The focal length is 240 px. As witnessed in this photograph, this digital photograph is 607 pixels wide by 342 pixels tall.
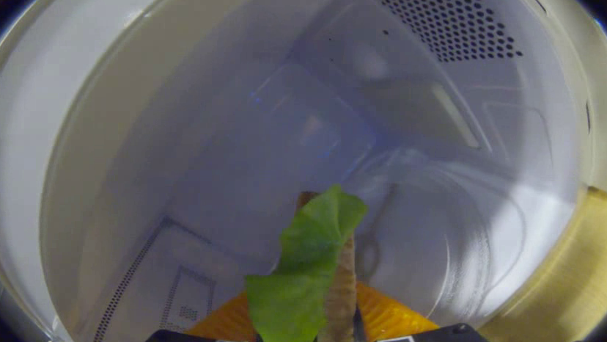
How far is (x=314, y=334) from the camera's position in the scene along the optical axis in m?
0.075

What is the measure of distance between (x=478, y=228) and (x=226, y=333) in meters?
0.156

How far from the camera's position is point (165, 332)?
56 millimetres

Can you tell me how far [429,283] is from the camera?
120 mm

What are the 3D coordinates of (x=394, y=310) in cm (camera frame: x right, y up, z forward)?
(4.1, -7.1, 8.3)

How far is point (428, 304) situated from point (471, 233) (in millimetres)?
59

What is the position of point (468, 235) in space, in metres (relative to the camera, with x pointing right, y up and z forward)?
(0.108, -0.046, 0.121)

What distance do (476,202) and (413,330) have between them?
0.375 feet

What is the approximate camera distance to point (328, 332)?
7.8 centimetres

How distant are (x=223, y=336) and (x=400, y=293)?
4.71 inches

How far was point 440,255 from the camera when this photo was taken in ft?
0.423

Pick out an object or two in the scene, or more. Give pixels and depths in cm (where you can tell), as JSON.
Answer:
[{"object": "perforated vent panel", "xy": [445, 14]}, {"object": "round turntable", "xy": [466, 241], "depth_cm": 11.9}]

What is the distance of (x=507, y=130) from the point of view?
9.1cm

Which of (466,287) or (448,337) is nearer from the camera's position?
(448,337)

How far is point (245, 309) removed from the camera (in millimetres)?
88

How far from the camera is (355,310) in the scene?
0.088m
